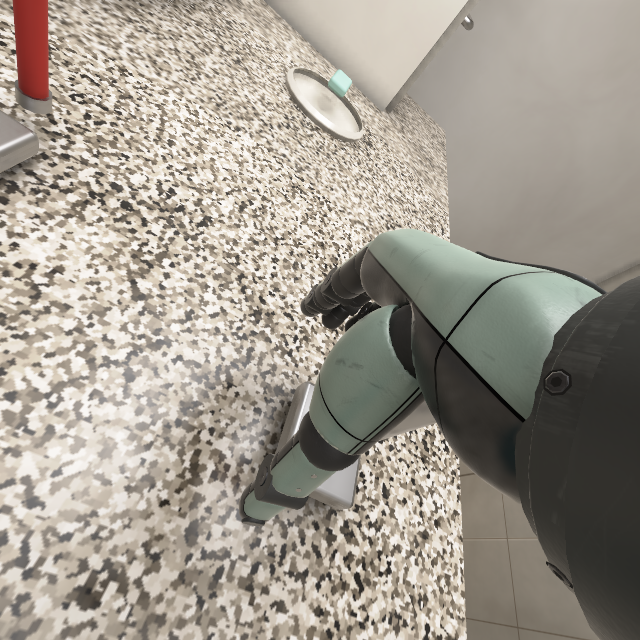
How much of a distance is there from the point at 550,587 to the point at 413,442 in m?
1.227

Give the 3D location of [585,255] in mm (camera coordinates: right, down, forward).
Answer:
(1110, -270, 1416)

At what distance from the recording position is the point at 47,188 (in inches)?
9.23

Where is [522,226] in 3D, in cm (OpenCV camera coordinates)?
(83.1, -38.3, 138.9)

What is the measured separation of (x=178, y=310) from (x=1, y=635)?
0.577ft

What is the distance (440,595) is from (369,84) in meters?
0.819

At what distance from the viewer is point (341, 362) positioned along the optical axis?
0.314 feet

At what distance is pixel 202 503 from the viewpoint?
19.9cm

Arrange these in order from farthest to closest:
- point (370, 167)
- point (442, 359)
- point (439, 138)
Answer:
1. point (439, 138)
2. point (370, 167)
3. point (442, 359)

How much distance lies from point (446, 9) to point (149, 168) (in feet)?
2.050

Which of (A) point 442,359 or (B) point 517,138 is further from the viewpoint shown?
(B) point 517,138

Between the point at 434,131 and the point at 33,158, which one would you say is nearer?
the point at 33,158

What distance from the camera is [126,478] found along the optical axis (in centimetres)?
18.4

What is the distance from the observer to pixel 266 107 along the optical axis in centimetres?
45.6

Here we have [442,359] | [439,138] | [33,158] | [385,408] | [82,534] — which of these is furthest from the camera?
[439,138]

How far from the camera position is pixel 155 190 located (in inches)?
11.27

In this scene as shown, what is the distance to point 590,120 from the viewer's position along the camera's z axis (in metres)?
1.090

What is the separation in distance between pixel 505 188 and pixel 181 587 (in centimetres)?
151.2

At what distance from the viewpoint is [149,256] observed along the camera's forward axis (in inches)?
10.01

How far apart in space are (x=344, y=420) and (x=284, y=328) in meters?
0.203

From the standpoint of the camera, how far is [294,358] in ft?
0.938

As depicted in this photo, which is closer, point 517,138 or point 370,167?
point 370,167

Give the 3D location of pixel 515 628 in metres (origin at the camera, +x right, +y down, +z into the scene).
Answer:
(0.627, 0.990, 1.087)
